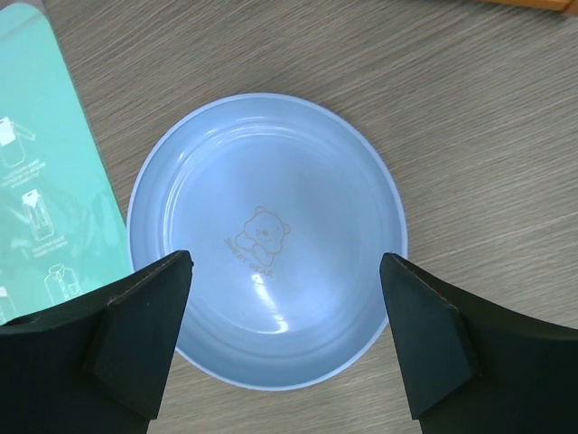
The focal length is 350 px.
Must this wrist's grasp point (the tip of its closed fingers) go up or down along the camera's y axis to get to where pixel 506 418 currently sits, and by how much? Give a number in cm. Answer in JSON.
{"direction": "down", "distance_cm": 2.1}

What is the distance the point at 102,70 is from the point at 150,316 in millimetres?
264

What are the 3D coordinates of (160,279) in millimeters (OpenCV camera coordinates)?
(-42, 21, 115)

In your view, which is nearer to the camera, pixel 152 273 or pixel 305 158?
pixel 152 273

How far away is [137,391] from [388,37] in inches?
9.67

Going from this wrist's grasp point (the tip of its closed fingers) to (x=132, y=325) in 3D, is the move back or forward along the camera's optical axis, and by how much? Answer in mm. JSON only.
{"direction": "back", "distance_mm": 54}

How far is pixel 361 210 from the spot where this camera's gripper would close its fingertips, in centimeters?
10.1

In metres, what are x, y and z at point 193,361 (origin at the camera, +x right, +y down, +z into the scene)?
(-0.070, 0.104, 0.253)

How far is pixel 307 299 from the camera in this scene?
25.4 centimetres

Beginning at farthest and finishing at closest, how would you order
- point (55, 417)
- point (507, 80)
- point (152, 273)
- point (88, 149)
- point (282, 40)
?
point (88, 149)
point (282, 40)
point (507, 80)
point (152, 273)
point (55, 417)

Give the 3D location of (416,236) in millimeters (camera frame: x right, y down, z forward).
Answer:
(88, 14, 246)

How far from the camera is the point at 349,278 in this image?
242mm

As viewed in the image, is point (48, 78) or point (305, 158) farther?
point (48, 78)

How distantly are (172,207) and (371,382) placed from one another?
0.654 ft

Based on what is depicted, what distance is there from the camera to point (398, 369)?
0.258 metres

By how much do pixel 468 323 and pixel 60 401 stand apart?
0.085 m

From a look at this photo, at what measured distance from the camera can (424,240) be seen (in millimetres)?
245

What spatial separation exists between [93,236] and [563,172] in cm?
35.9

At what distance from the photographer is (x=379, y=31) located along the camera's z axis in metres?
0.239

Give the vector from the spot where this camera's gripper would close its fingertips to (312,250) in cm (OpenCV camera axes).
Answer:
(1.8, 0.5, 10.0)

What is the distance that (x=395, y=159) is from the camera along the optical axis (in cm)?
24.4

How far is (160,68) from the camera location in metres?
0.279

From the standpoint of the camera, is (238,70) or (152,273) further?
(238,70)

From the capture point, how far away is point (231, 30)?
0.861 ft

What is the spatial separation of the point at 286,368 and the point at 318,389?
47 millimetres

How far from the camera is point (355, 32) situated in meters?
0.242

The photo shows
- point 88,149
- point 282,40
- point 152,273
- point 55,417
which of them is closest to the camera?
point 55,417
